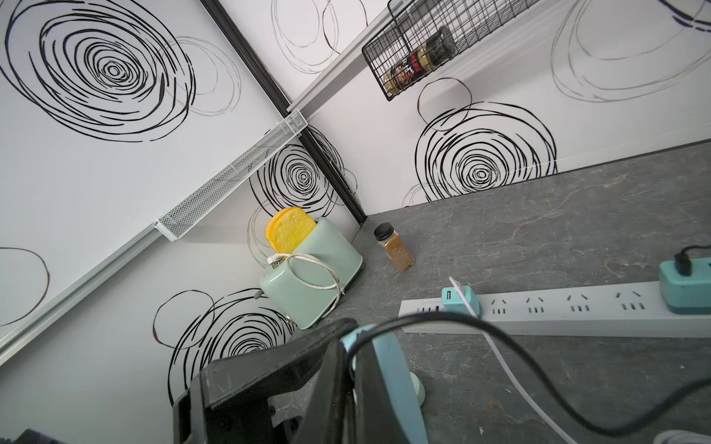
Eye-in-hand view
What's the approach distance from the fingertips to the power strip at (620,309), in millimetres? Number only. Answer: 154
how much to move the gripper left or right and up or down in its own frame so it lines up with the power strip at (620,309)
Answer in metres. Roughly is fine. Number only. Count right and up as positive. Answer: (+0.31, -0.12)
